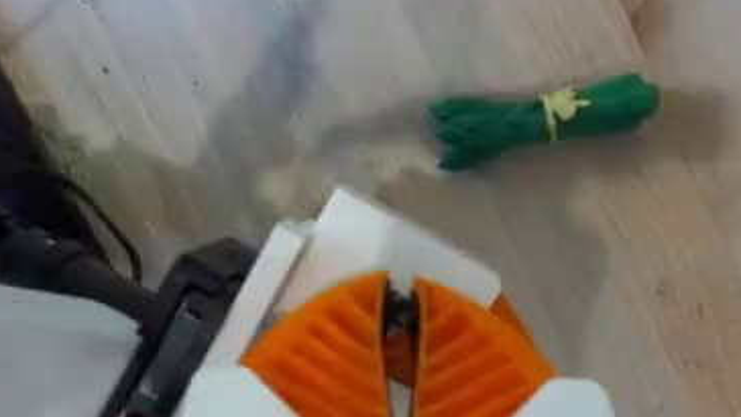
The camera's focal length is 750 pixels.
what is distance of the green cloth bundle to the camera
Roughly 13.6 inches
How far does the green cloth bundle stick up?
Roughly 1.2 inches
